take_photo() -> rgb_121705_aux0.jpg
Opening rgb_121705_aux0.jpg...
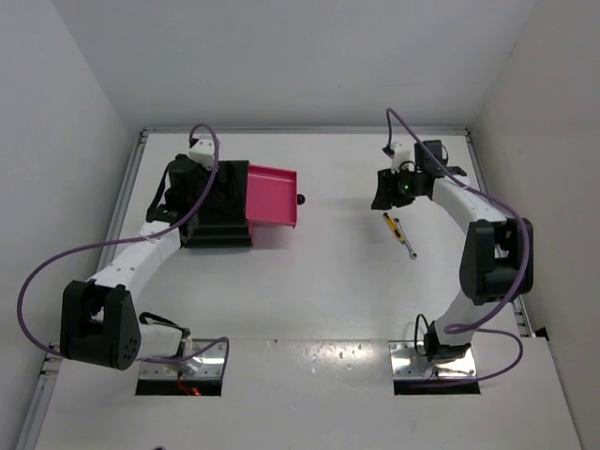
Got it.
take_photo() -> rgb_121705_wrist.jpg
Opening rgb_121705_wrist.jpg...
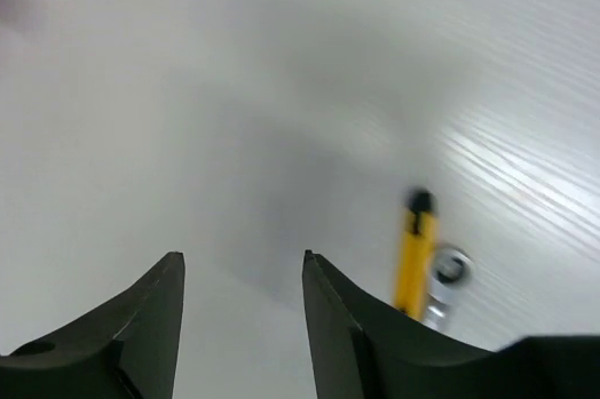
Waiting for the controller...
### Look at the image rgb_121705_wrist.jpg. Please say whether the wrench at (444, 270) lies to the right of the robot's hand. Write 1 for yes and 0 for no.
1

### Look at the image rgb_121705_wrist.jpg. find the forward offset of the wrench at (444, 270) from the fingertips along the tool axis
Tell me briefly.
The wrench at (444, 270): 0.038 meters.

